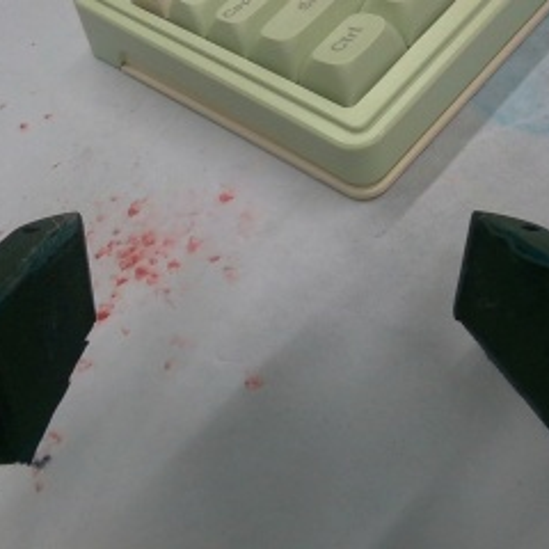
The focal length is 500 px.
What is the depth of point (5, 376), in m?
0.071
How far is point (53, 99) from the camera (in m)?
0.206
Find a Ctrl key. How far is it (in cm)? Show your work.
Location: (362, 49)
Endpoints: (327, 36), (374, 82)
Size in the image = √((374 - 327)² + (82 - 36)²) = 66 px
Actual size ≈ 1.7 cm
Depth = focal length × actual size / size in the image = 500 × 1.7 / 66 = 12.9 cm
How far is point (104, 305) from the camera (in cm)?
14.7
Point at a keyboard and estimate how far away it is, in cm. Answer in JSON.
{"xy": [339, 78], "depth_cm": 11.9}
